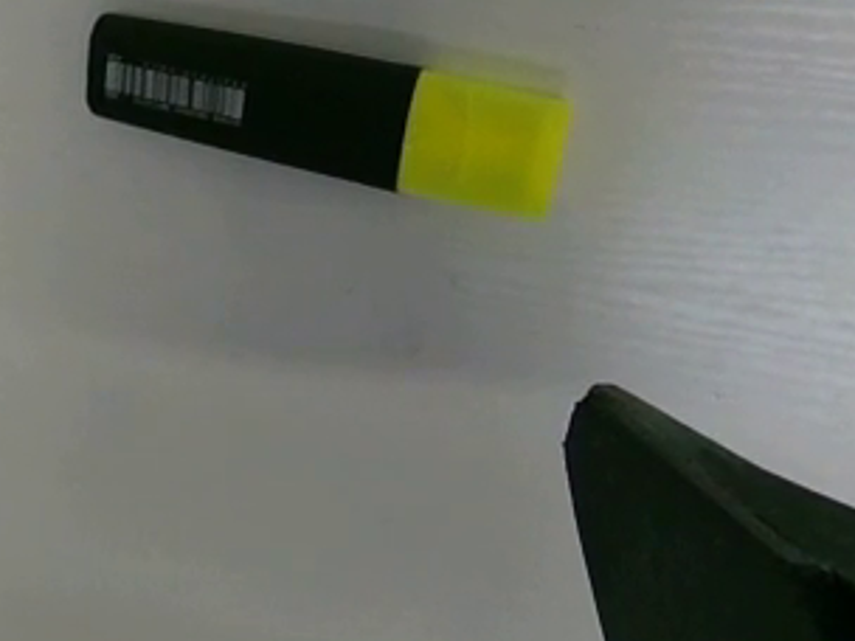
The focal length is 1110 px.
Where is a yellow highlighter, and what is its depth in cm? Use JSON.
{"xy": [378, 122], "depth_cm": 22.9}
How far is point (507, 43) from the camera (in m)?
0.231
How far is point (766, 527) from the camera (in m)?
0.094
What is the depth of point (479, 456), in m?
0.272
